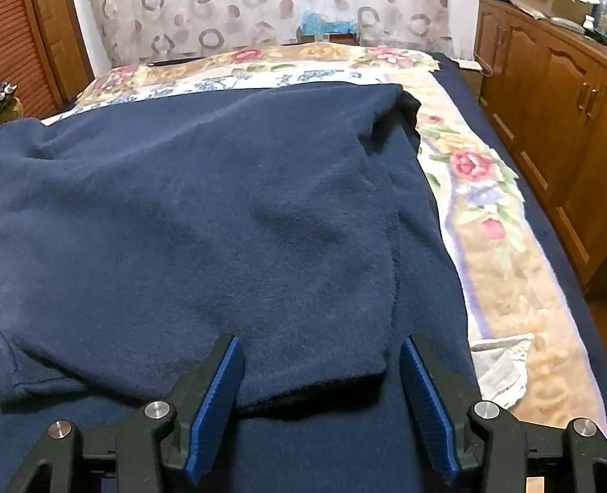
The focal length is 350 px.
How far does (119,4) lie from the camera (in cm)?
153.7

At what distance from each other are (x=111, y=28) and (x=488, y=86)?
2278mm

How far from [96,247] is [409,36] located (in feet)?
6.48

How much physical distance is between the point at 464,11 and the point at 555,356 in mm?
1935

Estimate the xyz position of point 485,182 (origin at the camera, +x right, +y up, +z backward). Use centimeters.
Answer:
(35.0, 12.6, -60.6)

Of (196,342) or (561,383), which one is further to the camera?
(561,383)

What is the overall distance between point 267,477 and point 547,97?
1475mm

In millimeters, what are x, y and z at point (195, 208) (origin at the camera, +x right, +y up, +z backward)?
(-53, 19, -168)

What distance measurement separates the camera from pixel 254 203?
0.539 ft

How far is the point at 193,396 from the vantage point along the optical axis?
8.0 cm

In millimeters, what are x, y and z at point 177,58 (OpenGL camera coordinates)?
(-782, 1149, -1829)

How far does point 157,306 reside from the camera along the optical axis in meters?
0.14

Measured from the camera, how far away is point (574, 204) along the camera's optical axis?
3.064ft

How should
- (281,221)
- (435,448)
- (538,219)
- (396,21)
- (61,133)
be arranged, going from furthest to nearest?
1. (396,21)
2. (538,219)
3. (61,133)
4. (281,221)
5. (435,448)

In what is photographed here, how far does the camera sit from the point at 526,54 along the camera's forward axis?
1.11 metres

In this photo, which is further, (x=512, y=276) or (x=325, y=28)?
(x=325, y=28)

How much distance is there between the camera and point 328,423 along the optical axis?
0.339 feet

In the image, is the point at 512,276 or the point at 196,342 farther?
the point at 512,276

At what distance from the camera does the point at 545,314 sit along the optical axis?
0.41m

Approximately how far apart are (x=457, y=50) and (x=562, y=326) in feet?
6.08

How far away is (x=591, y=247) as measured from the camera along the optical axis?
2.753 ft

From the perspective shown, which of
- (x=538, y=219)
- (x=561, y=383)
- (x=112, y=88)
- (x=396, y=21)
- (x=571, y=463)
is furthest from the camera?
(x=396, y=21)

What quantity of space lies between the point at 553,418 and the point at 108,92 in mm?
1565
